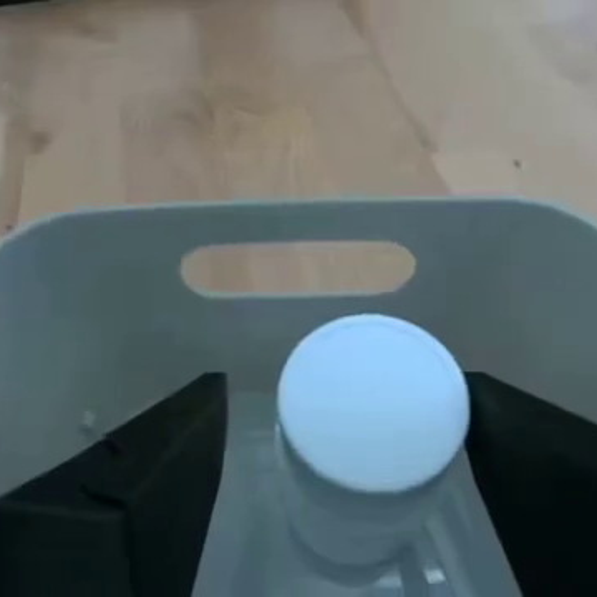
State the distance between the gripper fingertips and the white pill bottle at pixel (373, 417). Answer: 17 millimetres
